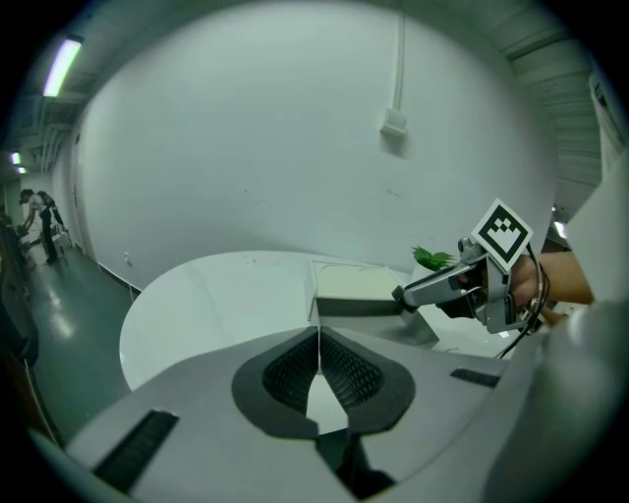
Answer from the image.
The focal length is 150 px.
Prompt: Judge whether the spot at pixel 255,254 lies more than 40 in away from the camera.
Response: No

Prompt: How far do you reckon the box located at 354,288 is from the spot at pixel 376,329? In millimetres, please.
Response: About 106 mm

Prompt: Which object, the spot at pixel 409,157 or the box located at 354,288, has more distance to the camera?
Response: The spot at pixel 409,157

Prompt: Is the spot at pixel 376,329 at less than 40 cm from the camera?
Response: Yes

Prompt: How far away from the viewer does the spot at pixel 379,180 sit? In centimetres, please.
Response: About 50 cm

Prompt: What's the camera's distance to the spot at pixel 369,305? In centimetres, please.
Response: About 31 cm

